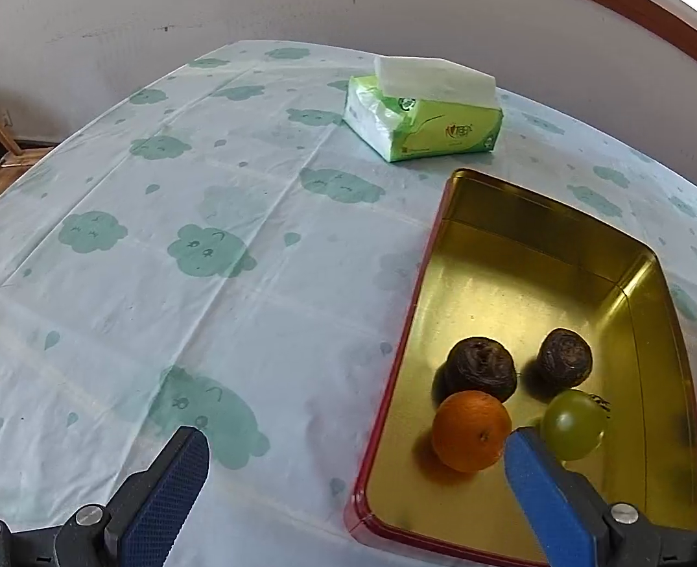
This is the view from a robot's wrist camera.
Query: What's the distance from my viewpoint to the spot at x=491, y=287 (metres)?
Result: 0.259 m.
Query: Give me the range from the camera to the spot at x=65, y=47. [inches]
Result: 37.1 in.
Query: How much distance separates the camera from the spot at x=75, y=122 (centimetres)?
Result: 117.3 cm.
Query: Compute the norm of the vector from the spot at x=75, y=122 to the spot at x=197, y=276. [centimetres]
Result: 146.7 cm.
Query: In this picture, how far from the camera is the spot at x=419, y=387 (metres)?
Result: 0.204 m.
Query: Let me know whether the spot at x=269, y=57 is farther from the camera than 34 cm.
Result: Yes.
